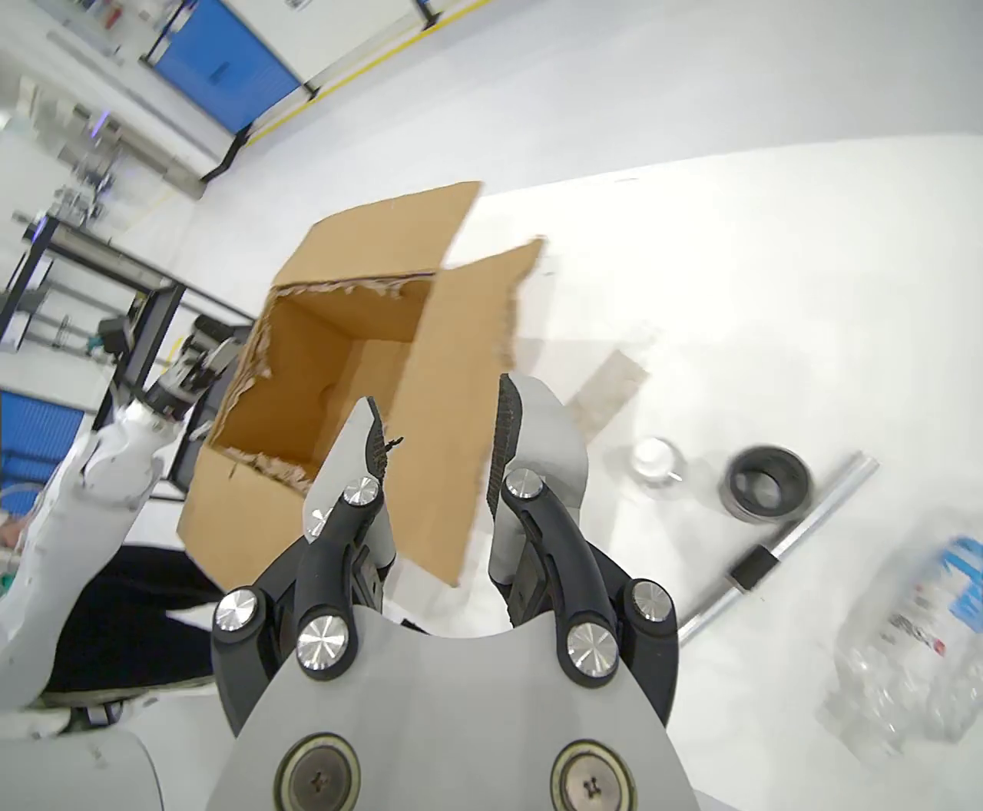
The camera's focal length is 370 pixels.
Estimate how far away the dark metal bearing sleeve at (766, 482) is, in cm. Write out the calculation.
Actual span ≈ 5.2 cm
Edge pixels: (766, 445), (766, 522)
Span in the image = 522 − 445 = 77 px
Depth = focal length × actual span / span in the image = 370 × 5.2 / 77 = 25.0 cm
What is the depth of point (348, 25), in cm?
244.2
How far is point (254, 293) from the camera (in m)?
2.498
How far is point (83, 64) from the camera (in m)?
2.758
